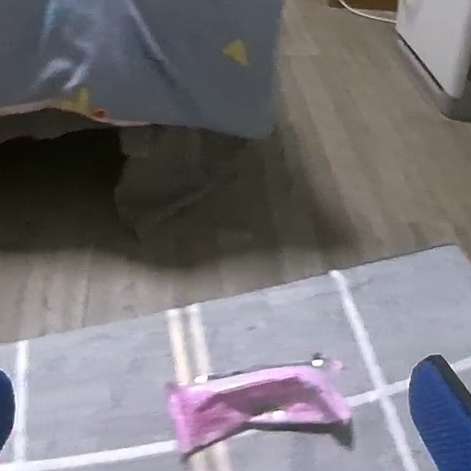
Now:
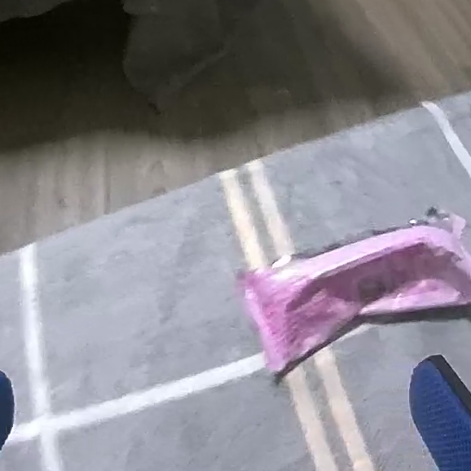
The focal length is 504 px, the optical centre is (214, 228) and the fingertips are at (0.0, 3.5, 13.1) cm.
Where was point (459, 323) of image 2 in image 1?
[324, 436]
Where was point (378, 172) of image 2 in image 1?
[283, 323]
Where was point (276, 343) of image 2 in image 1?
[186, 433]
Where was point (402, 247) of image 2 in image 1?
[280, 379]
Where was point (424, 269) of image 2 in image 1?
[297, 396]
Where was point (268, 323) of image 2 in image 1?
[183, 419]
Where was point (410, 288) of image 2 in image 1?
[287, 408]
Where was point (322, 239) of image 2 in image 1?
[231, 367]
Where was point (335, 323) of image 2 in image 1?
[230, 425]
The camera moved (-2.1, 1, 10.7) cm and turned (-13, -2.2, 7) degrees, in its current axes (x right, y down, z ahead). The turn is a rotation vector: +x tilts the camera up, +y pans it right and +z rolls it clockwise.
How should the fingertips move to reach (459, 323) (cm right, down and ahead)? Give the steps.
In image 1: (324, 436)
Lens distortion: too large to triangulate
Estimated depth ≈ 21.5 cm
Right of the camera ≈ 11.6 cm
Down from the camera ≈ 4.5 cm
Offset = (right, down, depth) - fingertips = (11.6, 4.5, 21.5) - (0.0, 3.5, 13.1) = (11.6, 1.0, 8.4) cm
Would the fingertips close on that exact spot? no
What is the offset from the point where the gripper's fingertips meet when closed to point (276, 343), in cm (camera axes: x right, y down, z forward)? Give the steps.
In image 1: (186, 433)
Lens distortion: large, but it has little effect on this depth
Without the rotation = (186, 433) rotated by (13, 2.2, -7) degrees = (223, 310)
Parallax in x = 223 - 276 = -53 px
Pixels from centre = 223 - 214 = 9 px
Depth = (focal length * move right - pixels from centre * move ahead) / parallax = (504 * (-2.1) - 9 * 10.7) / (-53) = (-1058.4 - 96.3) / (-53) = -1154.7 / (-53) = 21.8 cm
Right of the camera = (x - centre x) * depth / focal length = (276 - 214) * 21.8 / 504 = 2.7 cm
Down from the camera = (y - centre y) * depth / focal length = (343 - 228) * 21.8 / 504 = 5.0 cm
Offset = (right, down, depth) - fingertips = (2.7, 5.0, 21.8) - (0.0, 3.5, 13.1) = (2.7, 1.5, 8.7) cm
Would the fingertips close on that exact spot? no
